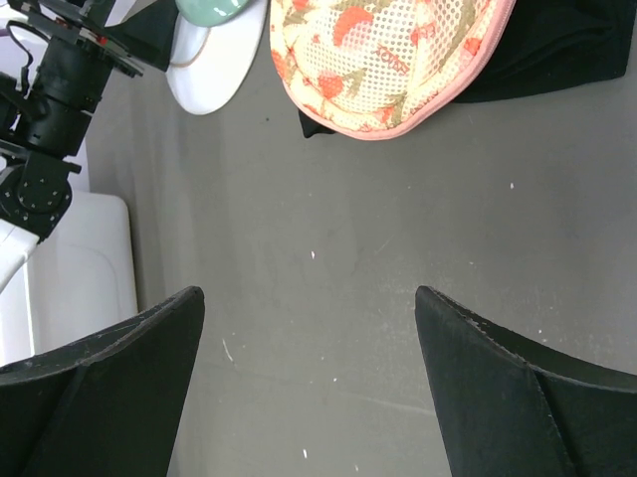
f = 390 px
the black cloth at (x=567, y=51) to the spot at pixel (x=283, y=136) dist:
0.228 m
the black cloth at (x=567, y=51) distance to camera:
0.191 m
Euclidean distance the spot at pixel (x=303, y=234) to the spot at pixel (x=75, y=102):
0.264 m
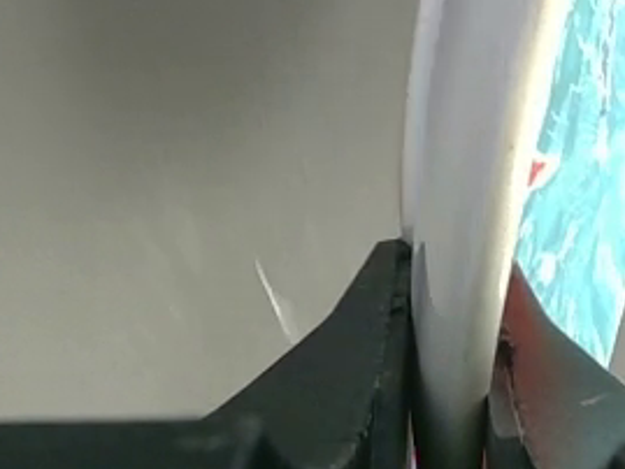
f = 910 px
the spot at pixel (x=105, y=221) to the spot at pixel (x=521, y=1) dist:
0.226 m
the spot at pixel (x=521, y=1) distance to camera:
0.092 m
Euclidean distance the spot at pixel (x=433, y=275) to the spot at pixel (x=354, y=189):
0.250 m
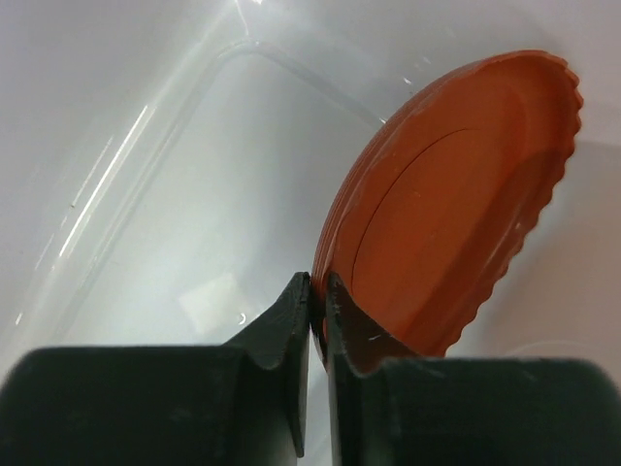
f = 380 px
the red plate at (x=456, y=204) to the spot at pixel (x=313, y=239) dist:
0.087 m
the red plate at (x=456, y=204) distance to camera:
0.210 m
Euclidean distance the spot at pixel (x=434, y=66) to the spot at pixel (x=288, y=401):
0.225 m
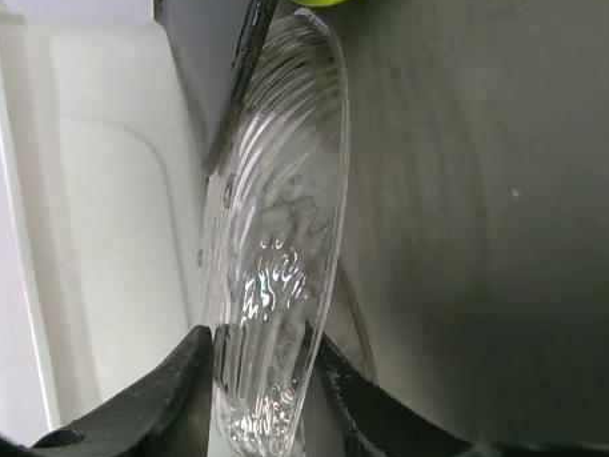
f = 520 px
the spot at pixel (x=457, y=353) to the white plastic bin at (x=100, y=207) dist:
0.322 m
the white plastic bin at (x=100, y=207) distance to camera:
0.376 m
Euclidean distance the spot at pixel (x=241, y=227) to the spot at pixel (x=109, y=149):
0.287 m
